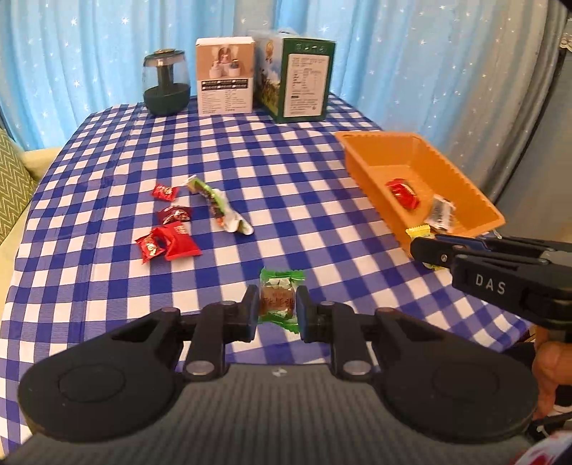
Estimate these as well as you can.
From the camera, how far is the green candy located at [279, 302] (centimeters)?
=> About 14 centimeters.
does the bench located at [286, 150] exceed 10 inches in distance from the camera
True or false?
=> true
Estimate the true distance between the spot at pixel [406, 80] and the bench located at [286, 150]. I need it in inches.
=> Looks like 26 inches.
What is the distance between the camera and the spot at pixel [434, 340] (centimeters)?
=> Close to 7 centimeters.
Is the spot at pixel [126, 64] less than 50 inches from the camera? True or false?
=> true
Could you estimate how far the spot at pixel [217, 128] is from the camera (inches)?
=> Somewhere near 21 inches.
